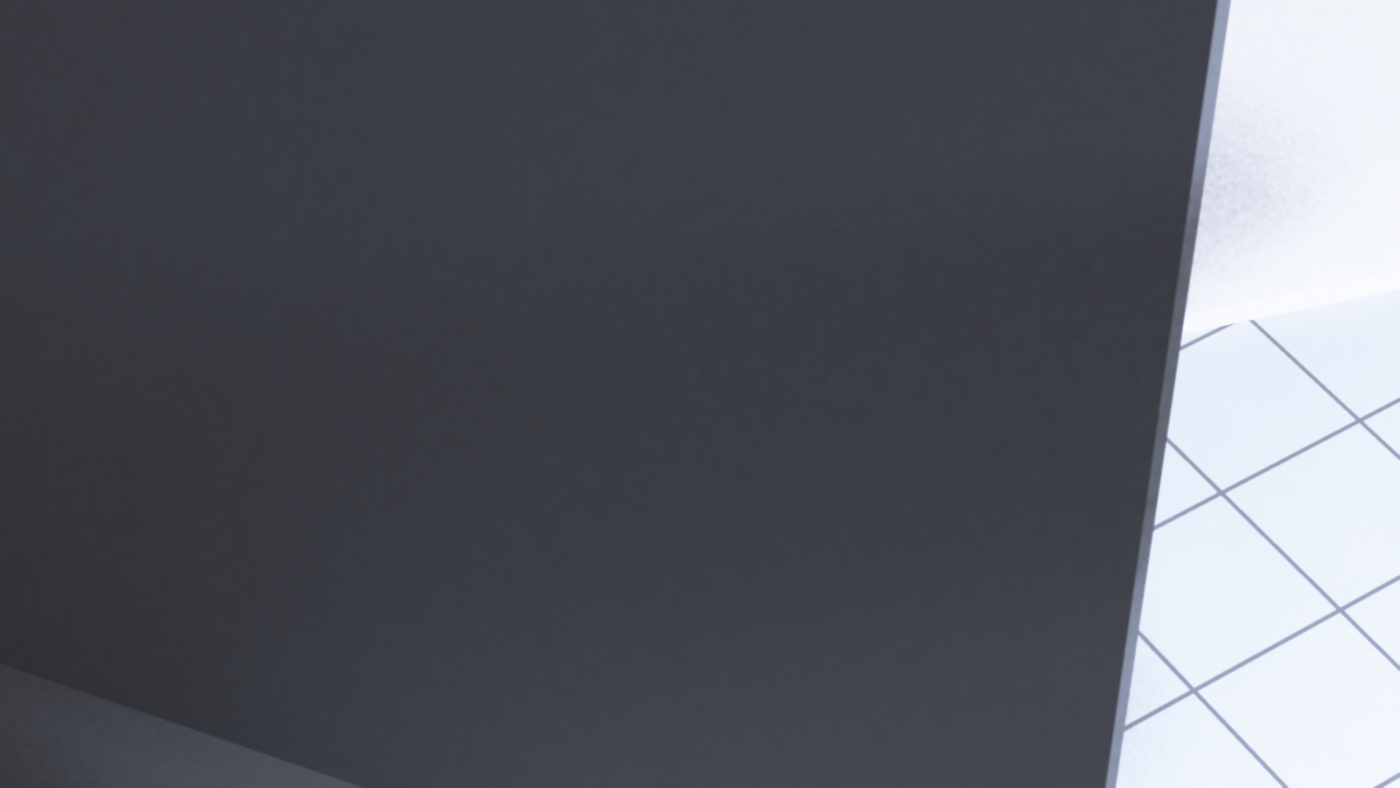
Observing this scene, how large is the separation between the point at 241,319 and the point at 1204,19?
167mm

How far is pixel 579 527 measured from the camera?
46.2cm

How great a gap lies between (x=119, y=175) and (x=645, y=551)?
0.09m

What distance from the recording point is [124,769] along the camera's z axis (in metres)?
0.65

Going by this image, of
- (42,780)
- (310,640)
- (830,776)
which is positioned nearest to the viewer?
(830,776)

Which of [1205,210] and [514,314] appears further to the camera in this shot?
[1205,210]

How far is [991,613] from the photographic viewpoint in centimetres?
43.9

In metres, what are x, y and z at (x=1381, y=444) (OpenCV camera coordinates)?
(0.156, 0.012, 0.717)

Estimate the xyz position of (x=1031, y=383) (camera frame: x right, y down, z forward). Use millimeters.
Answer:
(43, -1, 403)

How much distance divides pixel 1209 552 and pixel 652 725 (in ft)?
0.78

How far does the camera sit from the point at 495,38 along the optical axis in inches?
15.67

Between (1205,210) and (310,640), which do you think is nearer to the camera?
(310,640)

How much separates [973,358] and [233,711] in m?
0.18

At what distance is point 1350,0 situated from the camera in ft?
2.68

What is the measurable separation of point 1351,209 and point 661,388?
370mm

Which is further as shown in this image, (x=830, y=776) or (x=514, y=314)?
(x=830, y=776)

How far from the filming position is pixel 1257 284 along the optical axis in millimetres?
744

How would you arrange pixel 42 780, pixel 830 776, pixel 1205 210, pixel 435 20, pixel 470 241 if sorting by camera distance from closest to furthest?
pixel 435 20, pixel 470 241, pixel 830 776, pixel 42 780, pixel 1205 210

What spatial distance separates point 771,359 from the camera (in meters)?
0.42

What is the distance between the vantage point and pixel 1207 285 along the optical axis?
744 mm

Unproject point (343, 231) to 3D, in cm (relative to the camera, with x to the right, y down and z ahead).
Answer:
(-5.0, -2.3, 43.6)

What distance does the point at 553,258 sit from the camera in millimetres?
423

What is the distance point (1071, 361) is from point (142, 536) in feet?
0.59
